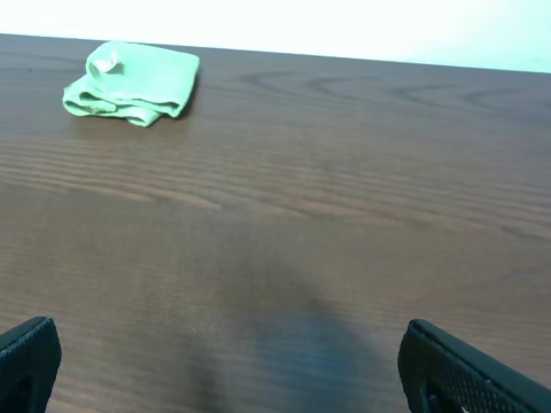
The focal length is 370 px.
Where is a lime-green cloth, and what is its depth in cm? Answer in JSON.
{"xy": [136, 84], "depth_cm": 42.5}
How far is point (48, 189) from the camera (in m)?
0.336
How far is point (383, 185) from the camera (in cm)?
35.4
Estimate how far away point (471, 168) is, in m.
0.378
